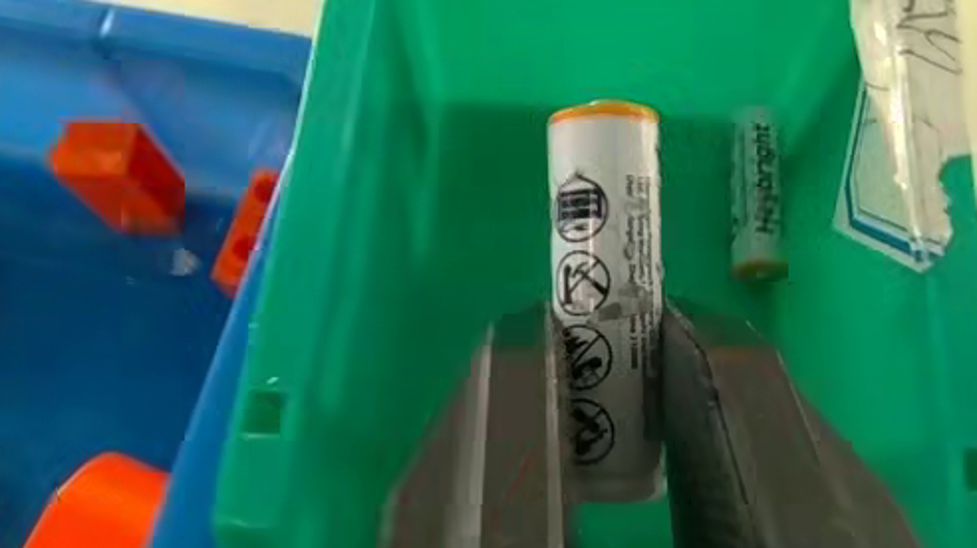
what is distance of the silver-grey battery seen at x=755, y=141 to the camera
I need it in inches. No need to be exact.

Estimated at 8 inches.

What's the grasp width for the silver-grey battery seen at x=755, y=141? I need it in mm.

I'd say 13 millimeters.

